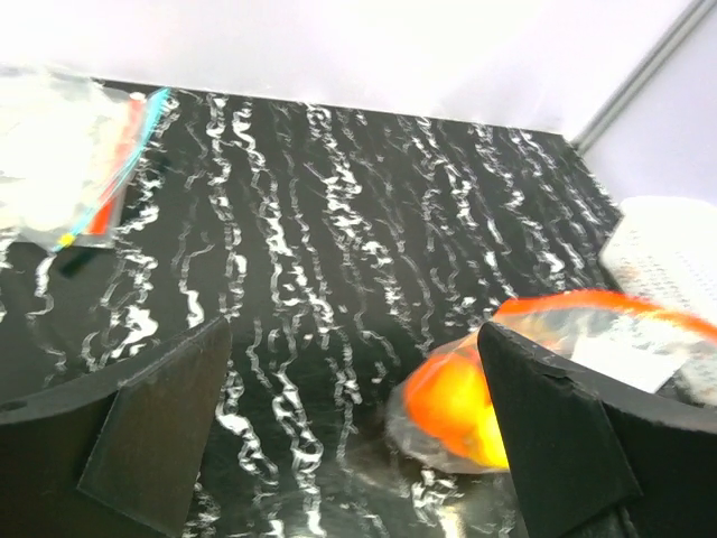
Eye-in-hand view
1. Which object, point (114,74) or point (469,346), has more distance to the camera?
Point (114,74).
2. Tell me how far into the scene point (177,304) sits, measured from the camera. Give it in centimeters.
Roughly 47 cm.
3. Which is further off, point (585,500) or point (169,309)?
Point (169,309).
